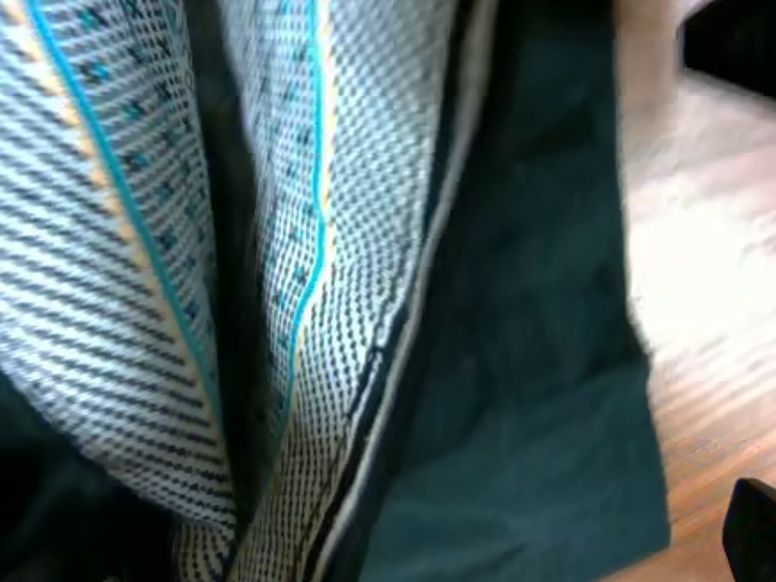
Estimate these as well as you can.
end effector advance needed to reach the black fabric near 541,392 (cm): 10.1
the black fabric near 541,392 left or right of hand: right
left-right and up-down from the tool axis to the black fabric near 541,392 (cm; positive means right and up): [3.3, -4.7]
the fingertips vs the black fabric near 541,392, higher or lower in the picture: lower
